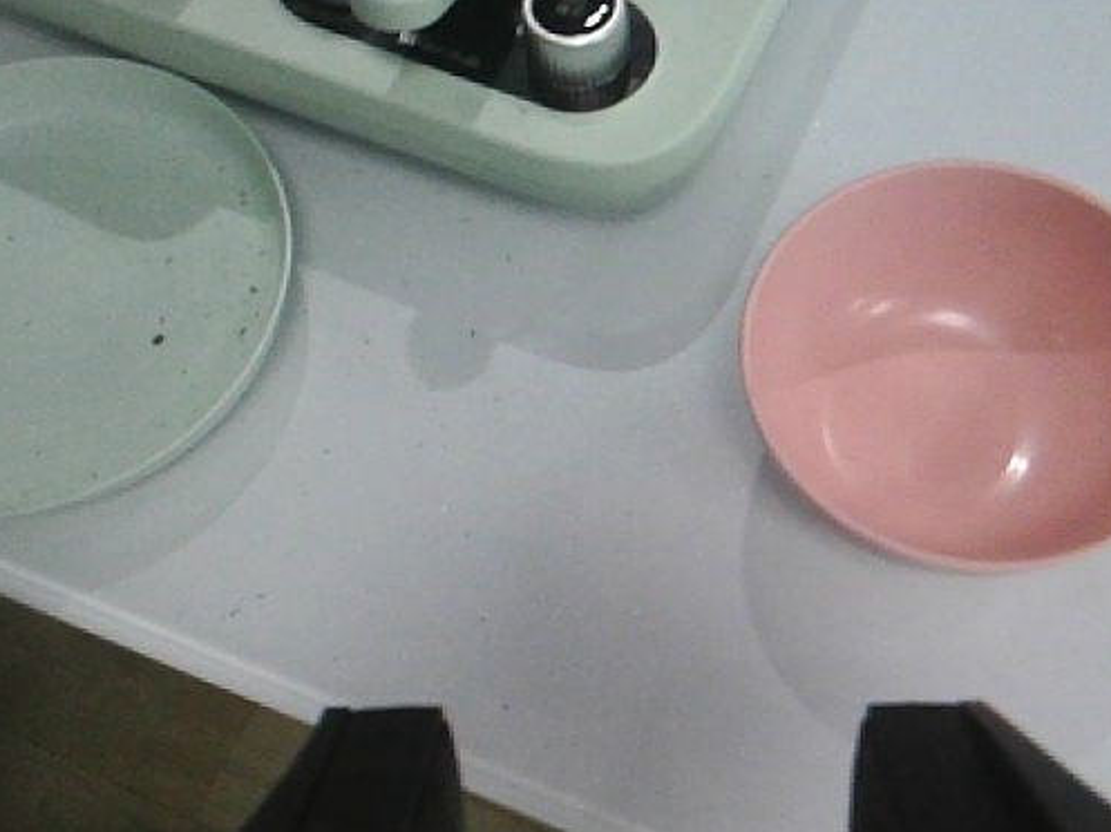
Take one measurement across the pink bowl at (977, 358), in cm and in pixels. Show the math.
Real size: about 12.5 cm
Opposite edges: (919, 164), (1032, 562)
Size in the image = sqrt((1032 - 919)^2 + (562 - 164)^2) = 414 px
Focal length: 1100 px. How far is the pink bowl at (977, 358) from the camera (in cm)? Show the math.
Distance = focal length * real size / size in the image = 1100 * 12.5 / 414 = 33.2 cm
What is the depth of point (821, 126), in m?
0.420
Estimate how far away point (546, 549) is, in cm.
36.3
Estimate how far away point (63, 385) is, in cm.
38.1
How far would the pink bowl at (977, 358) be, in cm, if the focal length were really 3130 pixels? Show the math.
Distance = focal length * real size / size in the image = 3130 * 12.5 / 414 = 94.5 cm
